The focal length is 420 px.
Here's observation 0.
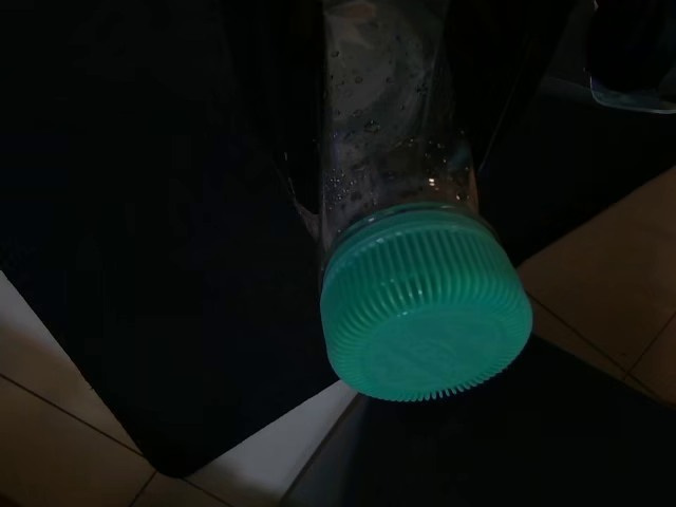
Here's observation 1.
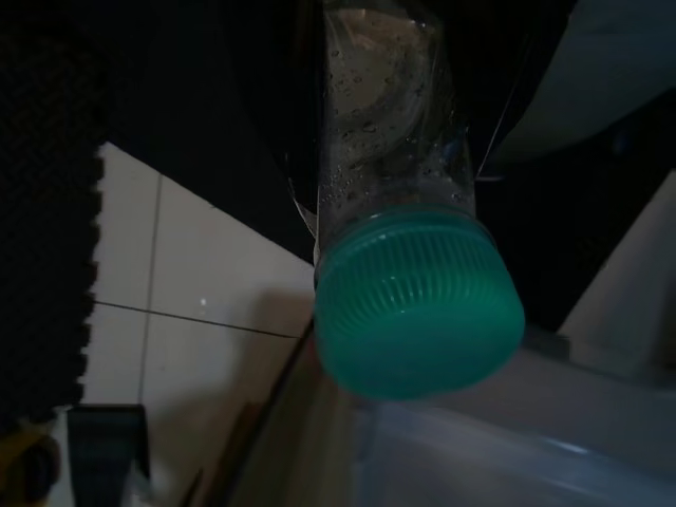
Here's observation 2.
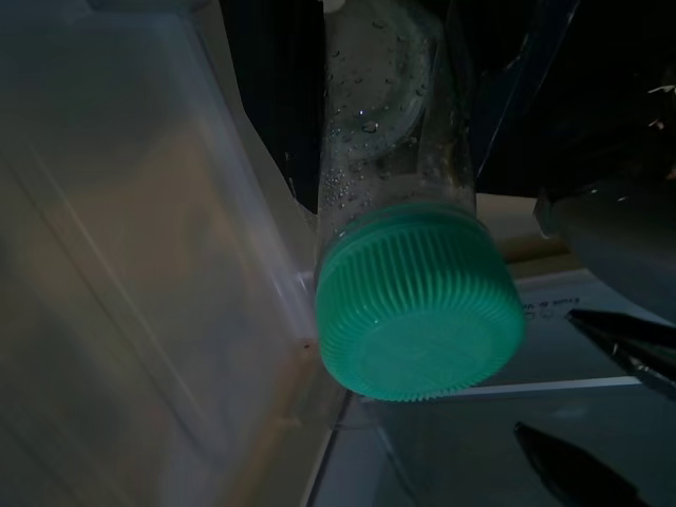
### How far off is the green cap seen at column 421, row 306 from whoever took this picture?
5.6 cm.

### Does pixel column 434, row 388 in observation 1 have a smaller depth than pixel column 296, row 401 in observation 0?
Yep.

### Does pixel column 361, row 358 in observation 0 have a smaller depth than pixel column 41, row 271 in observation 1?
Yep.

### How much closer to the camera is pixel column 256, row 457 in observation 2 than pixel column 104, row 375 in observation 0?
23.5 cm.

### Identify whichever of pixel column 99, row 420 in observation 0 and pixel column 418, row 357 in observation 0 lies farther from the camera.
Pixel column 99, row 420 in observation 0.

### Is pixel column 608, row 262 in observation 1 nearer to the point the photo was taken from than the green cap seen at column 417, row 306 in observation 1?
Nope.

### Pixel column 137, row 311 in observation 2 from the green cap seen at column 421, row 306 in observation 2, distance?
29.0 cm.

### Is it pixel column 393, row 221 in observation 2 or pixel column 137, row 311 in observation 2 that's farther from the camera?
Pixel column 137, row 311 in observation 2.

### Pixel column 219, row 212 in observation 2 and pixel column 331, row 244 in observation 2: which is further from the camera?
Pixel column 219, row 212 in observation 2.

